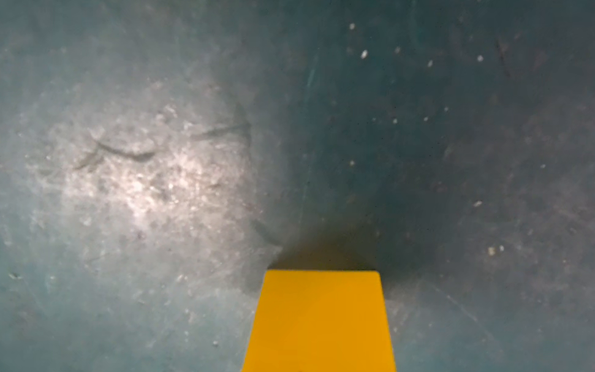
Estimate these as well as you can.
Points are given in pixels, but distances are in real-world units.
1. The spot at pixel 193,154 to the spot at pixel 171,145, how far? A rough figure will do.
Taking depth into account, the spot at pixel 193,154 and the spot at pixel 171,145 are 6mm apart.
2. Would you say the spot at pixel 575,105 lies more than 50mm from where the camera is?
yes
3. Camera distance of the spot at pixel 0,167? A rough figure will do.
Measured from the camera, the spot at pixel 0,167 is 108mm away.
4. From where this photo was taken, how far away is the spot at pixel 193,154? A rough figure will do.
The camera's distance to the spot at pixel 193,154 comes out to 105mm.
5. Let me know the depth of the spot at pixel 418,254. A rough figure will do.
Judging by eye, the spot at pixel 418,254 is 113mm from the camera.
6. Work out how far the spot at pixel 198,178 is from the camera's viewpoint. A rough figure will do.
Measured from the camera, the spot at pixel 198,178 is 107mm away.
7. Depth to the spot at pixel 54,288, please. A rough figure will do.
Measured from the camera, the spot at pixel 54,288 is 122mm away.
